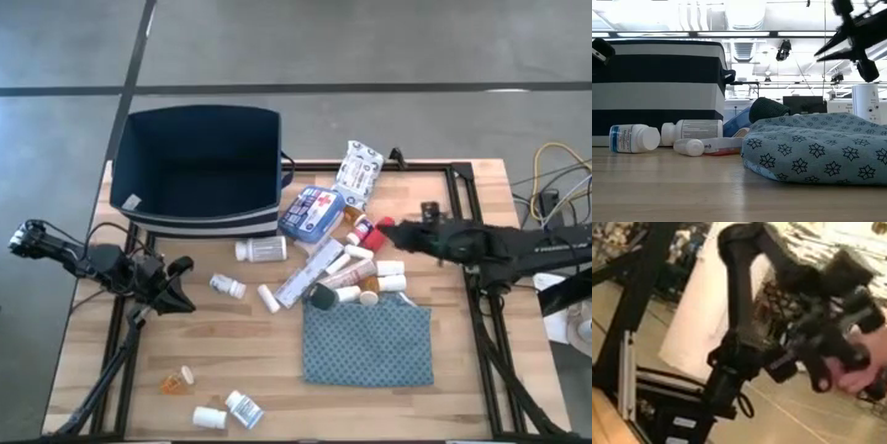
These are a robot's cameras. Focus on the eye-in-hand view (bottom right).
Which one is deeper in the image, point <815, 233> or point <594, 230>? It would be point <815, 233>.
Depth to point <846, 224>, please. Close to 5274mm.
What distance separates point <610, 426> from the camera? 714mm from the camera.
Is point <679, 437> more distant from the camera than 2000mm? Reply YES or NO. NO.
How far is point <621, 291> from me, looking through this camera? Around 885mm.
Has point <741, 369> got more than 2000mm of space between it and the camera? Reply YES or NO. NO.
